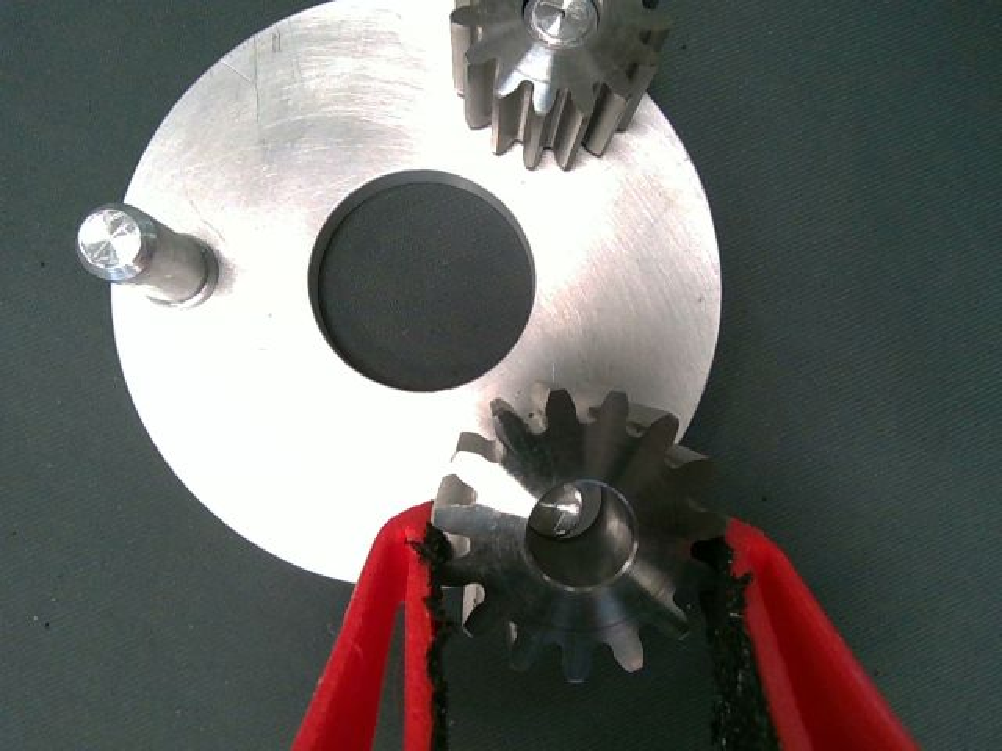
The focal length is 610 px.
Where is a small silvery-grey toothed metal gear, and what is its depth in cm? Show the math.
Position in the image: (572, 523)
Opposite edges: (519, 667), (627, 403)
Apparent size = √((627 − 519)² + (667 − 403)²) = 285 px
Actual size ≈ 4.1 cm
Depth = focal length × actual size ÷ apparent size = 610 × 4.1 ÷ 285 = 8.8 cm
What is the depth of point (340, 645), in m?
0.070
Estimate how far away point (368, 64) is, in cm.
13.2
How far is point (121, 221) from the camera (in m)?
0.104
